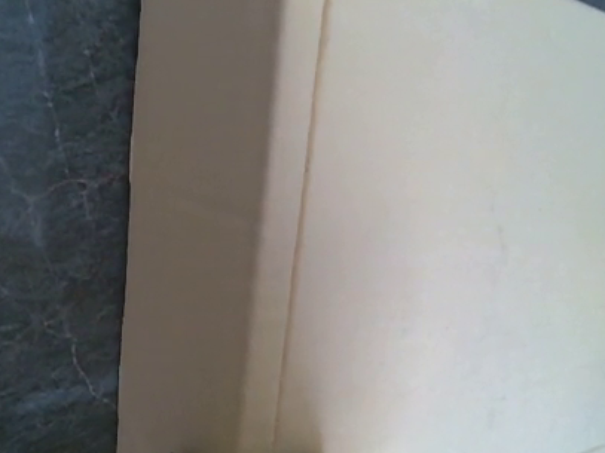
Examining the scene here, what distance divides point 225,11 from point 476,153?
48 millimetres

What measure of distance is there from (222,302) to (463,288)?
48 mm

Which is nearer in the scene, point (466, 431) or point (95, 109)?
point (95, 109)

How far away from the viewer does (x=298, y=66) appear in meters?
0.075

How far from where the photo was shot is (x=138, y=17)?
3.93 inches

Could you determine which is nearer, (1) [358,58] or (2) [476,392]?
(1) [358,58]

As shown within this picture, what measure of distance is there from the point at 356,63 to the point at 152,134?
35mm

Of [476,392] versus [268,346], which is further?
[476,392]

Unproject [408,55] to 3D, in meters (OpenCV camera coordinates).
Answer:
(0.015, -0.024, 0.087)

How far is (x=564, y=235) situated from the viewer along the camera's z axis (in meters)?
0.129

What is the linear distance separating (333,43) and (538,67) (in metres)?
0.050

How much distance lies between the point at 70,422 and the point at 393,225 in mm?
68

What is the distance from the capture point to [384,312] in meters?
0.094

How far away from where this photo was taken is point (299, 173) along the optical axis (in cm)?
7.8

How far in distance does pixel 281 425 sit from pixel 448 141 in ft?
0.168

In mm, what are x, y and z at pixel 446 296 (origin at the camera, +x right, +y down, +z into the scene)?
(25, 12, 105)

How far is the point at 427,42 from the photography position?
0.090 meters

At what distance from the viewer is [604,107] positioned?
12.9 centimetres

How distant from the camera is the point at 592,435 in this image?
0.541ft

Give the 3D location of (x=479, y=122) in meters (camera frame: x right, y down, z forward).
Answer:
(0.029, -0.017, 0.102)

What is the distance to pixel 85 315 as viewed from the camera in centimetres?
10.2
